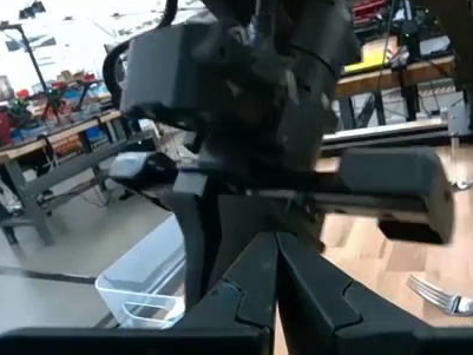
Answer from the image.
Q: How far is the white-handled metal fork at pixel [457, 304] from me, looking through this camera in millimetres?
A: 327
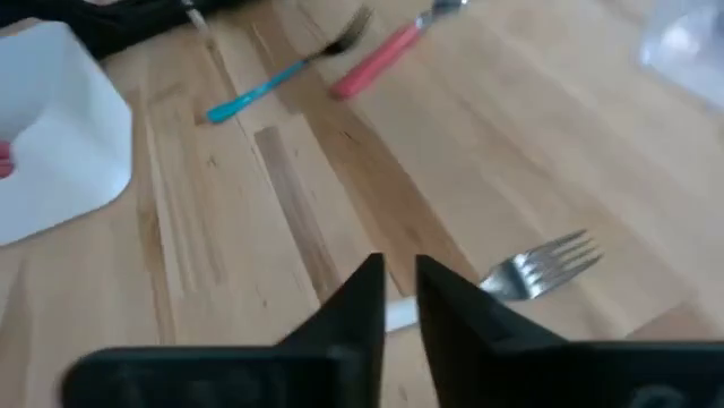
Q: How far is the teal-handled fork at pixel [227, 109] from me, looking through this camera in millimetres?
A: 320
